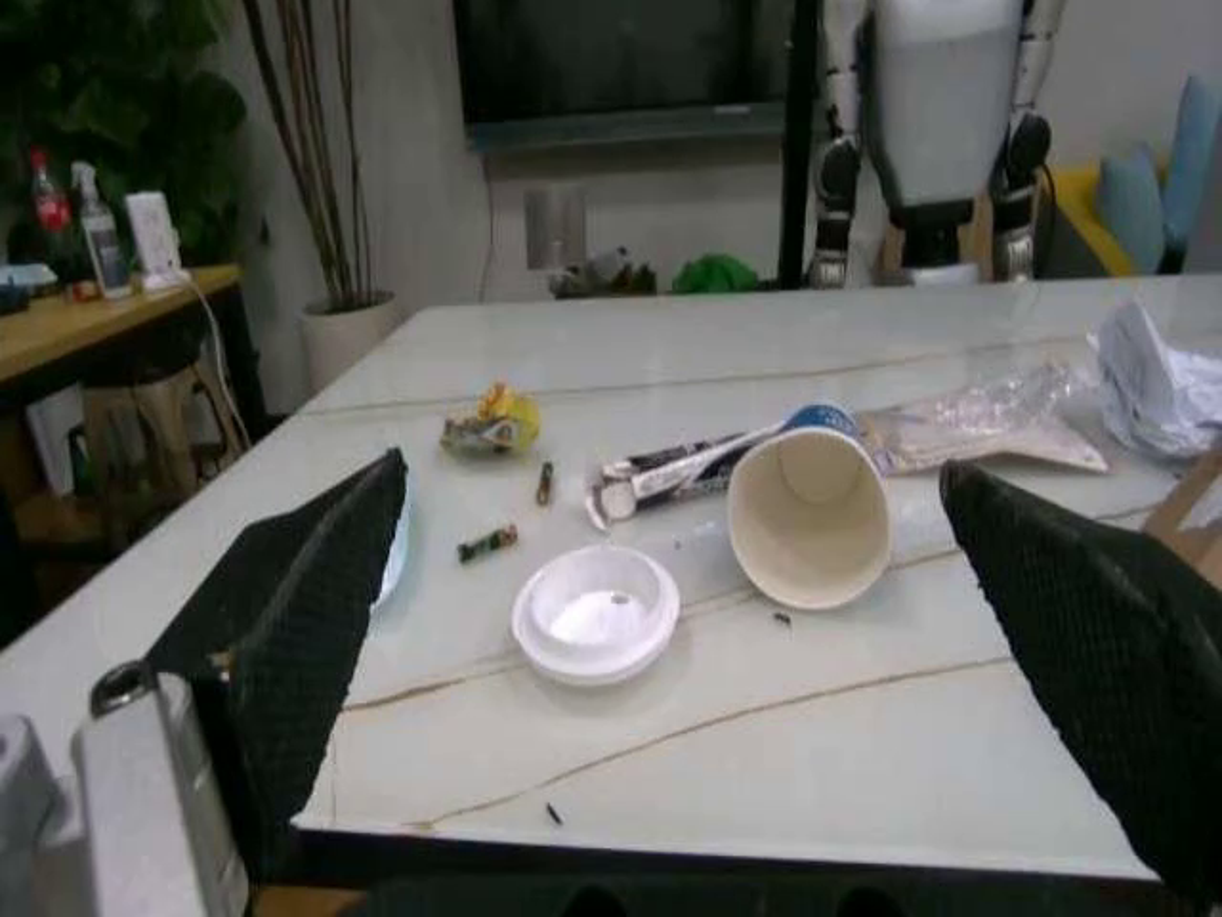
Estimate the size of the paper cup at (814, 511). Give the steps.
Real span: about 8.7 cm
Edge pixels: (734, 551), (879, 479)
Span in pixels = sqrt((879 - 734)^2 + (551 - 479)^2) = 162 px
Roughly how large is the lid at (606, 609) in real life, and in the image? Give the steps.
Real span: about 8.8 cm
Edge pixels: (530, 660), (665, 570)
Span in pixels = sqrt((665 - 530)^2 + (660 - 570)^2) = 162 px
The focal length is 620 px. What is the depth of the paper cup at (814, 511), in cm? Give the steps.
Depth = focal length * real span / span in pixels = 620 * 8.7 / 162 = 33.3 cm
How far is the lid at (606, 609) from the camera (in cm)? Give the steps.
Depth = focal length * real span / span in pixels = 620 * 8.8 / 162 = 33.7 cm
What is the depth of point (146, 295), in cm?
141.1
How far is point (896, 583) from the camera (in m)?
0.38
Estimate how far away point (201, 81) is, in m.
2.31
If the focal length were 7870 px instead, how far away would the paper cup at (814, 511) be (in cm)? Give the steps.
Depth = focal length * real span / span in pixels = 7870 * 8.7 / 162 = 422.6 cm
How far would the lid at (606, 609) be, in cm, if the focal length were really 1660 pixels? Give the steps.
Depth = focal length * real span / span in pixels = 1660 * 8.8 / 162 = 90.2 cm
